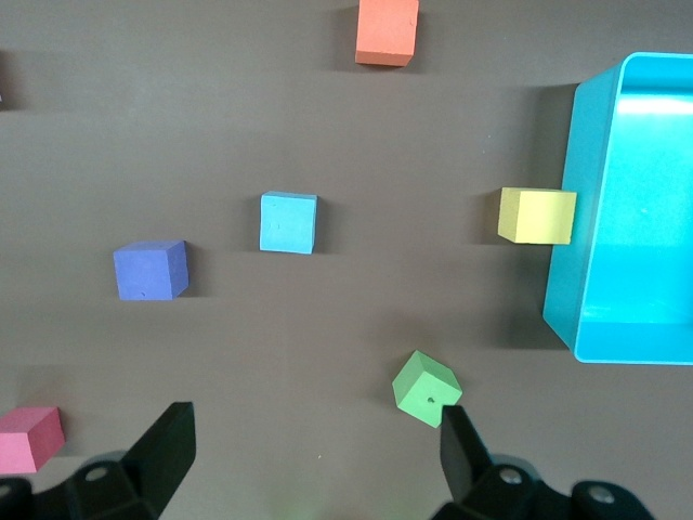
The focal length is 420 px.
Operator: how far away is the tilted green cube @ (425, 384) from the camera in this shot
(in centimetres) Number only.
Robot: 51.9
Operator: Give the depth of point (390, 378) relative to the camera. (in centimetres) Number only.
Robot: 58.0
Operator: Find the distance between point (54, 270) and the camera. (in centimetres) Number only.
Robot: 54.0
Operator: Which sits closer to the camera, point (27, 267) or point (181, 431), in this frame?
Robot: point (181, 431)
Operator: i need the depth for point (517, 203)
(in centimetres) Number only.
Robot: 47.9
